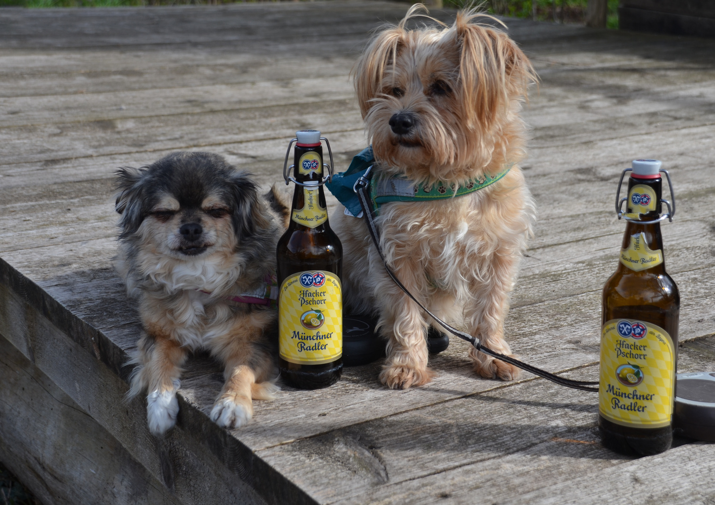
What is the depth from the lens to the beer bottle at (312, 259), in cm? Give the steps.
Opposite edges: (309, 129), (309, 388)
Physical span across the view ≈ 26.3 cm
Span in the image = 388 − 129 = 259 px
Focal length ≈ 1360 px
Depth = focal length × physical span / span in the image = 1360 × 26.3 / 259 = 138.1 cm
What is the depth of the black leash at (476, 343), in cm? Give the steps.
Opposite edges: (357, 178), (578, 389)
Physical span across the view ≈ 32.2 cm
Span in the image = √((578 − 357)² + (389 − 178)²) = 306 px
Depth = focal length × physical span / span in the image = 1360 × 32.2 / 306 = 143.1 cm
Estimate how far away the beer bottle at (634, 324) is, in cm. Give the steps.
Opposite edges: (647, 159), (634, 454)
Physical span across the view ≈ 27.3 cm
Span in the image = √((647 − 634)² + (454 − 159)²) = 295 px
Depth = focal length × physical span / span in the image = 1360 × 27.3 / 295 = 125.9 cm
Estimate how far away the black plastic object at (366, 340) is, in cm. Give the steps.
Opposite edges: (359, 314), (359, 365)
Physical span across the view ≈ 5.5 cm
Span in the image = 365 − 314 = 51 px
Depth = focal length × physical span / span in the image = 1360 × 5.5 / 51 = 146.7 cm
